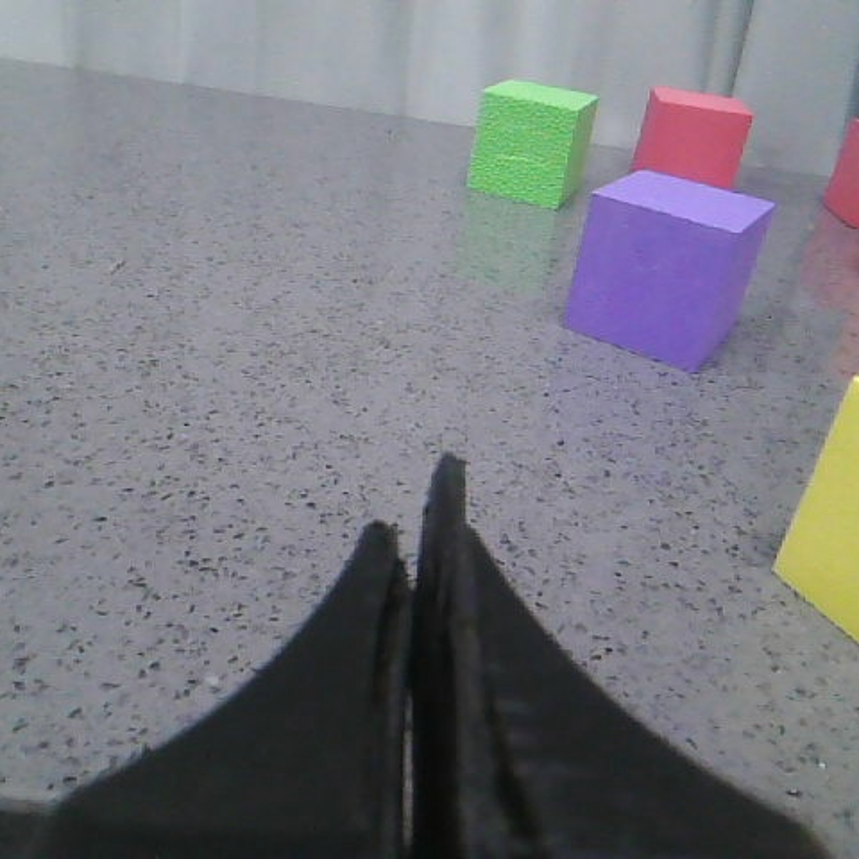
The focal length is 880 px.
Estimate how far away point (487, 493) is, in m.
0.260
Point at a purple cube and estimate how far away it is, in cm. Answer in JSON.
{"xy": [668, 251], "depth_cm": 34.1}
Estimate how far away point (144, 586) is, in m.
0.208
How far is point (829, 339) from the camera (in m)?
0.405
